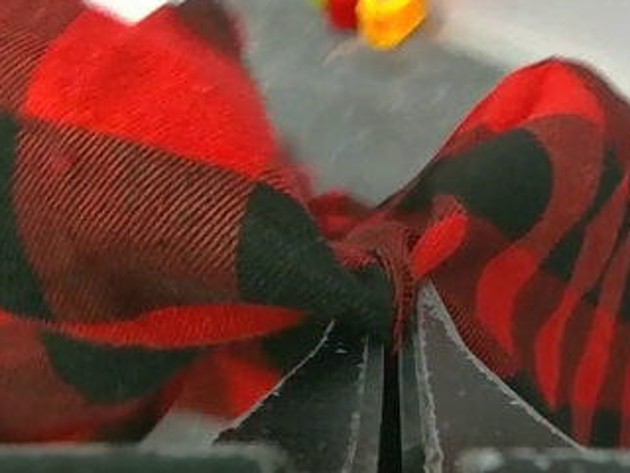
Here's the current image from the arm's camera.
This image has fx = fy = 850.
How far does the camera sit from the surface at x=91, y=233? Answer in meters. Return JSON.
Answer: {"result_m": 0.118}
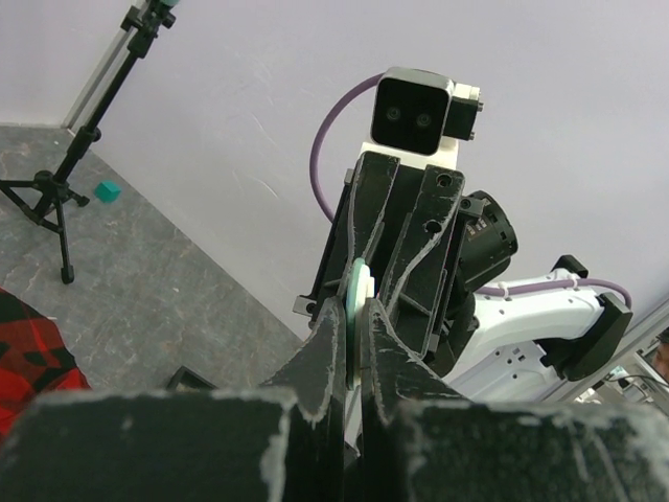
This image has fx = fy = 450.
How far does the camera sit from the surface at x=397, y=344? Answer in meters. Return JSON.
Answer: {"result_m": 0.102}
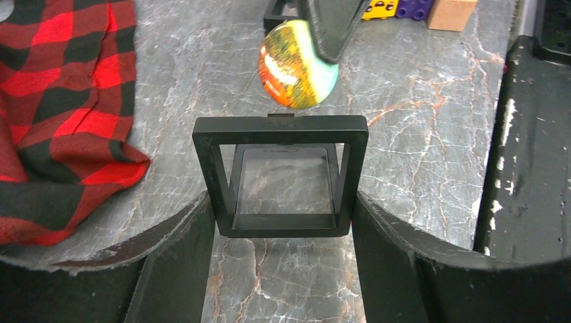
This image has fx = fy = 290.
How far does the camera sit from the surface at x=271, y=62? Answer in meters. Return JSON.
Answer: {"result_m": 0.142}
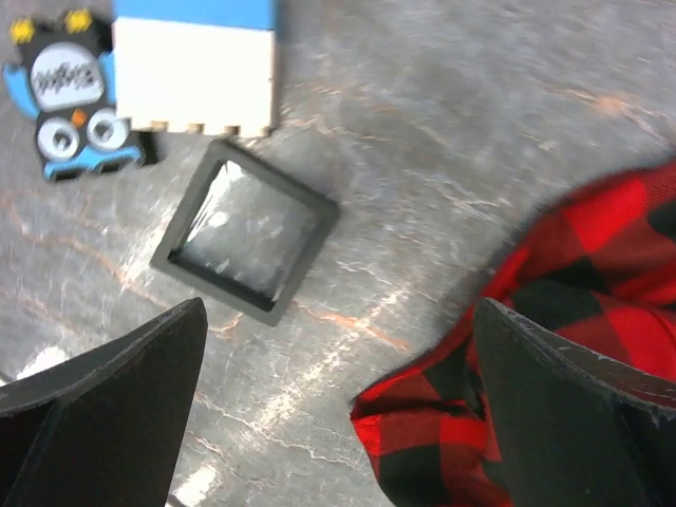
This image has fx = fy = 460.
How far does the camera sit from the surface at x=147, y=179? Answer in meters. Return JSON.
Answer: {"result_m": 0.231}
